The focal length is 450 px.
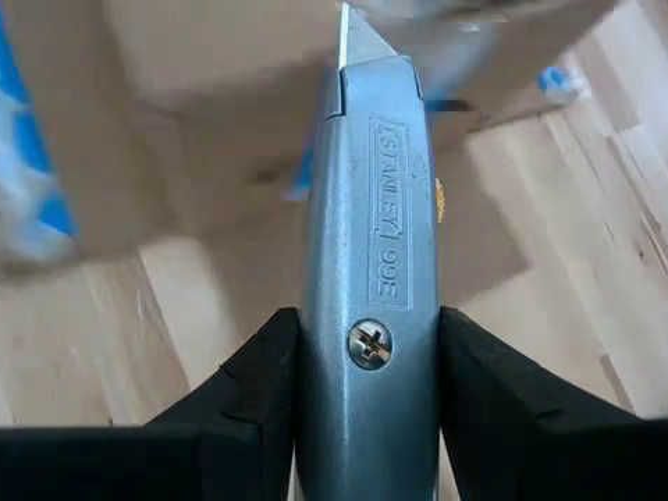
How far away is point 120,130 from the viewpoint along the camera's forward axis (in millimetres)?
274

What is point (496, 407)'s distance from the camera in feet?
0.23

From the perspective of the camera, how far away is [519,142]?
0.34m

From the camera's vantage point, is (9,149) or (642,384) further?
(642,384)

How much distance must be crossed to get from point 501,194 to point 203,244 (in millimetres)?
211

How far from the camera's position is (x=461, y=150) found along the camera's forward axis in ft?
1.08

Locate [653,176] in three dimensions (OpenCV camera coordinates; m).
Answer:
(0.256, -0.060, 0.365)

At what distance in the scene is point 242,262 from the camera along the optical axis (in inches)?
10.86

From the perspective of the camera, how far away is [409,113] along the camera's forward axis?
0.11 meters

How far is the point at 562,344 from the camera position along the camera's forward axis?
316mm

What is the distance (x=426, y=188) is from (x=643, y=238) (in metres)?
0.33

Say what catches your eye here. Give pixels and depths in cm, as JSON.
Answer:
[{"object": "silver utility knife", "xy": [365, 279], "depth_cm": 9.0}]

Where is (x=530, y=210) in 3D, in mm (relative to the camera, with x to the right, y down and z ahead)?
(143, -29, 332)

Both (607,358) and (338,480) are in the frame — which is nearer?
(338,480)

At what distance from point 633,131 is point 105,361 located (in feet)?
1.38

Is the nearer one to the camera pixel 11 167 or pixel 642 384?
pixel 11 167

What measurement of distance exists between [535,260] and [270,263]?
18.8cm

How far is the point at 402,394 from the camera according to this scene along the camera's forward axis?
0.09m
